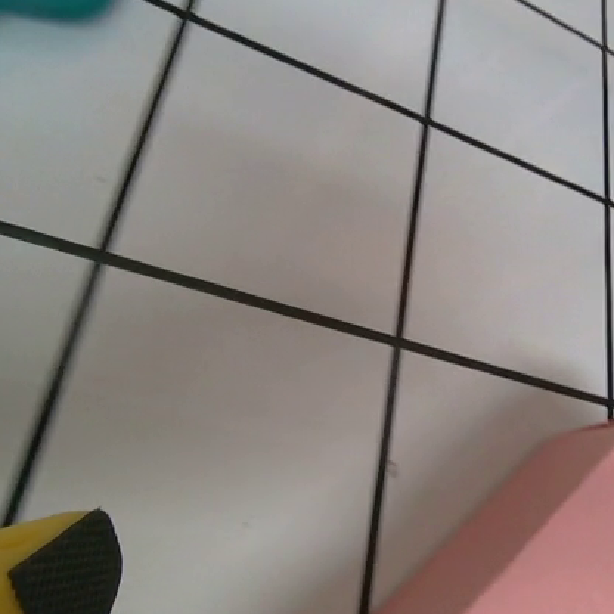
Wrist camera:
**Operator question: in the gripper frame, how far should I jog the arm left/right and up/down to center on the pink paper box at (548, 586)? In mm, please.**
right 43mm, then down 62mm

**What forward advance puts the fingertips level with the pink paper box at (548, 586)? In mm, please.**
43mm

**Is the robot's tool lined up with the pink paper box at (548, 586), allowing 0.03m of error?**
no

